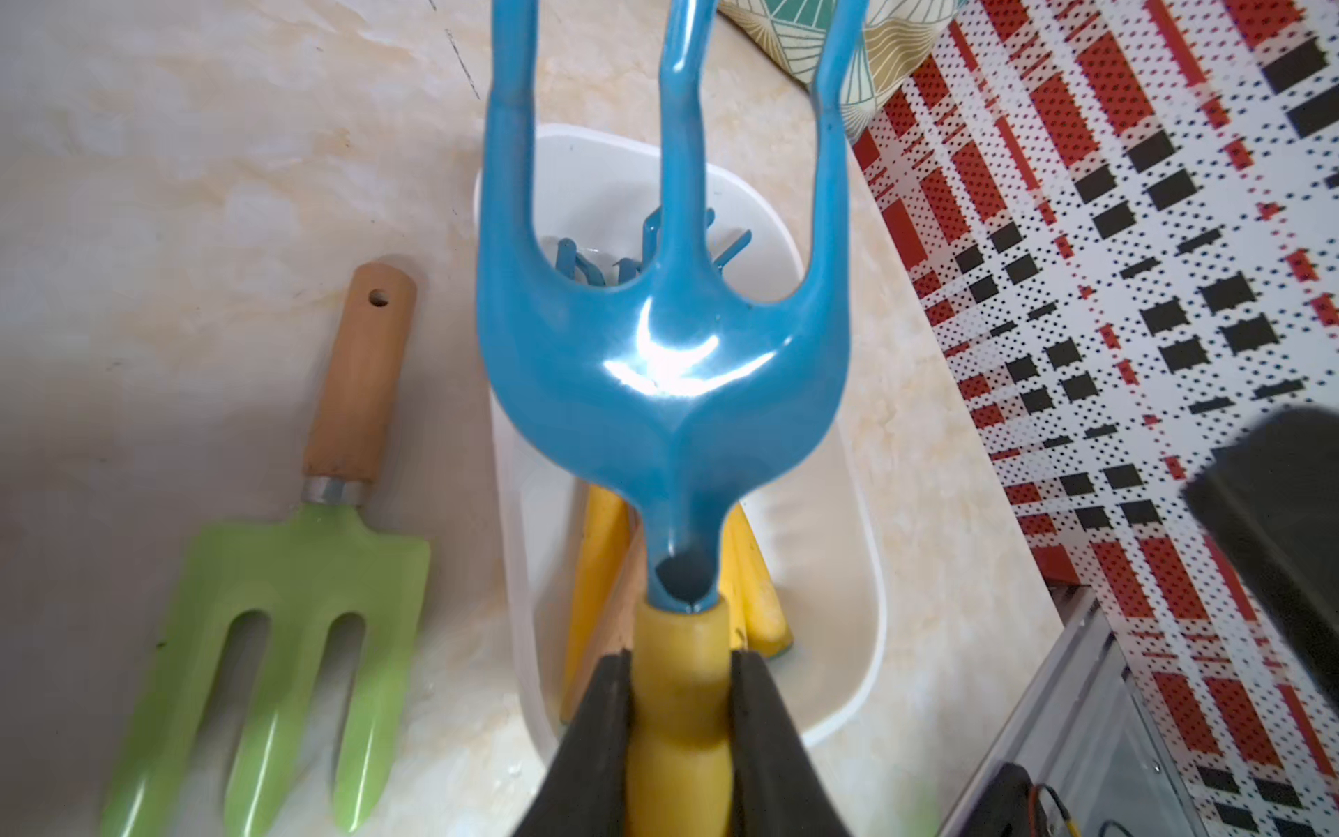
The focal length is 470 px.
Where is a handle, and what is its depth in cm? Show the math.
Location: (346, 443)
Edge pixels: (338, 479), (384, 264)
Span in the image = sqrt((384 - 338)^2 + (479 - 264)^2) = 220 px
True span ≈ 8.0 cm
Distance from the camera = focal length * true span / span in the image = 470 * 8.0 / 220 = 17.1 cm
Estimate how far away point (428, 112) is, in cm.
24.3
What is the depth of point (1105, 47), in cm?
35.6
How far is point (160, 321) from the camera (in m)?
0.17
